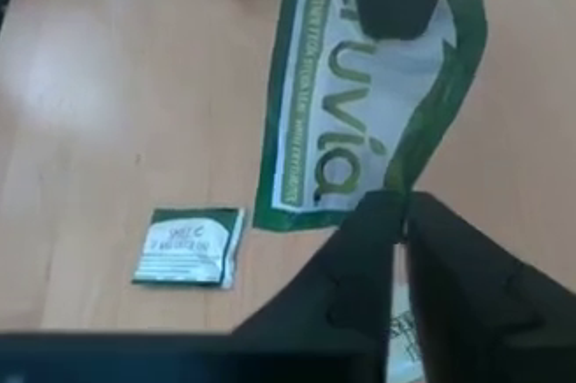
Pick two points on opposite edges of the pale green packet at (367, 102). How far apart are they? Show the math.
Physical size ≈ 3.5 cm
Edge pixels: (269, 86), (453, 116)
Size in the image = √((453 - 269)² + (116 - 86)²) = 186 px
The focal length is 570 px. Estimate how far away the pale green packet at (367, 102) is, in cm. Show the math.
Depth = focal length × physical size / size in the image = 570 × 3.5 / 186 = 10.7 cm
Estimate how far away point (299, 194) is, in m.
0.106
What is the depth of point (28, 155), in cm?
35.9
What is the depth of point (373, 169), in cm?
10.8
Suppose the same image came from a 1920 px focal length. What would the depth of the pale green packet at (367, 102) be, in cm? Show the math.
Depth = focal length × physical size / size in the image = 1920 × 3.5 / 186 = 36.1 cm
